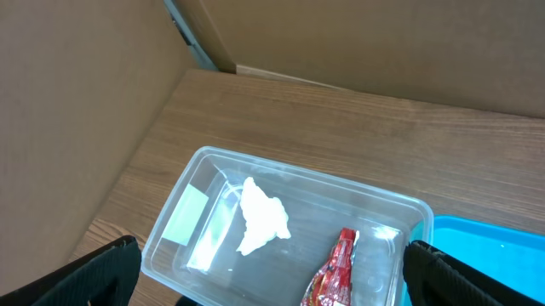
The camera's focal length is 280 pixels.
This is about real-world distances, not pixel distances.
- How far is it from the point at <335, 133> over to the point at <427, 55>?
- 18.2 centimeters
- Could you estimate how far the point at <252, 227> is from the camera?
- 38.6 centimeters
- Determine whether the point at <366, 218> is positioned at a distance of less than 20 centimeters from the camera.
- No
